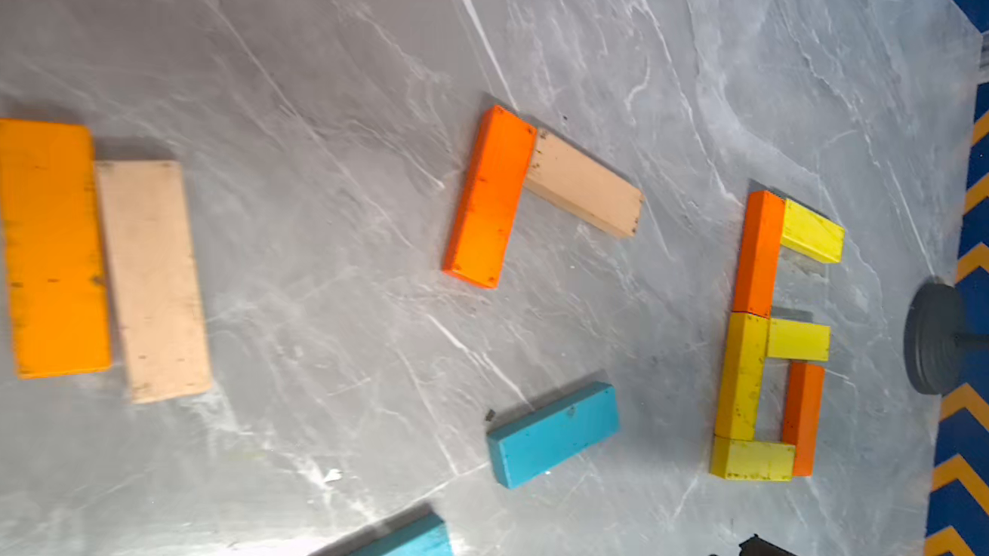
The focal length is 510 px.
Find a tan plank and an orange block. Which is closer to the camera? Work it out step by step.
Tan plank: at (143, 191), depth ≈ 19.9 cm
Orange block: at (505, 134), depth ≈ 27.6 cm
Depths: 19.9 < 27.6
Closer: tan plank
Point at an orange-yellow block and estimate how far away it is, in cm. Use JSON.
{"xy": [41, 153], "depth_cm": 18.4}
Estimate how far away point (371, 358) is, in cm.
26.1
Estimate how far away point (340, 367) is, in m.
0.253
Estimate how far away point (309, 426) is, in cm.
24.8
